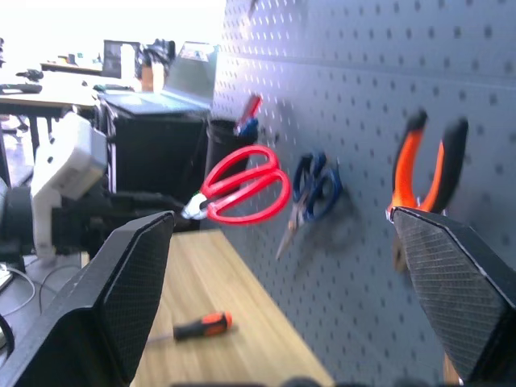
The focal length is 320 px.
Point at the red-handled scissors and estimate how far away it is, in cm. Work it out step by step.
Location: (266, 173)
Edges: (189, 219), (279, 170)
Size in pixels = sqrt((279 - 189)^2 + (219 - 170)^2) = 102 px
Actual size: about 9.5 cm
Depth = focal length * actual size / size in pixels = 320 * 9.5 / 102 = 29.8 cm
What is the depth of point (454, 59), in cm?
25.3
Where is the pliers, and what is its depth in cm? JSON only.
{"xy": [400, 197], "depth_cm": 25.8}
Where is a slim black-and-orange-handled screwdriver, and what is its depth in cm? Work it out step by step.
Location: (218, 322)
Edges: (173, 334), (231, 319)
Size in pixels = sqrt((231 - 173)^2 + (334 - 319)^2) = 60 px
Actual size: about 8.3 cm
Depth = focal length * actual size / size in pixels = 320 * 8.3 / 60 = 44.3 cm
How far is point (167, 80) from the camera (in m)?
1.130
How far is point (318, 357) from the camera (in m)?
0.424
